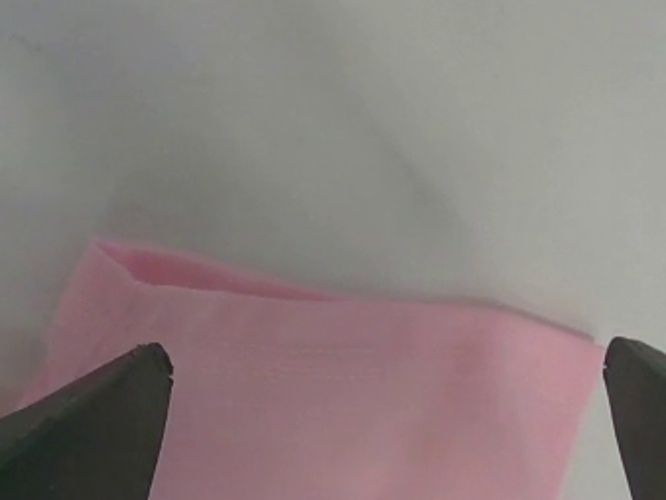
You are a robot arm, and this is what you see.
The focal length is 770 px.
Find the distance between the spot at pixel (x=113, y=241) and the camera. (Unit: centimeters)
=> Approx. 17.2 cm.
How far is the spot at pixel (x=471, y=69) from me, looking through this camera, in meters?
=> Approx. 0.205 m.
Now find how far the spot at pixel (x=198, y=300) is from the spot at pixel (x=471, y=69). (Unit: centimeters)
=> Approx. 9.4 cm.
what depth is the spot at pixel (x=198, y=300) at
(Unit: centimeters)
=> Approx. 18.0 cm.
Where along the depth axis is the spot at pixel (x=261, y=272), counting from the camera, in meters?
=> Approx. 0.187 m.
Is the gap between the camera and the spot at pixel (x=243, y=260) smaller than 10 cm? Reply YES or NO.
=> NO.
